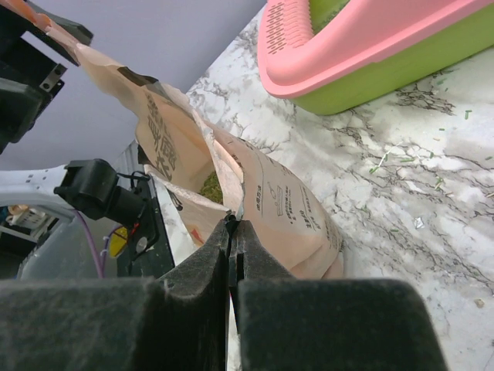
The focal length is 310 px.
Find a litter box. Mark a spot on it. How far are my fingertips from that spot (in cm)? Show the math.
Where the fingertips would meet: pixel (234, 224), depth ≈ 14.9 cm
Litter box: pixel (371, 46), depth ≈ 28.5 cm
Forward = object depth − fingertip depth = 28.5 − 14.9 = 13.6 cm
Right of the fingertips ≈ 12.3 cm
Down from the fingertips ≈ -15.1 cm
Distance = √(forward² + right² + down²) = √(13.6² + 12.3² + (-15.1)²) = 23.8 cm
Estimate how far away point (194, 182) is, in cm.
21.3
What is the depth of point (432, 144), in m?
0.292
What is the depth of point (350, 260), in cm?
29.0
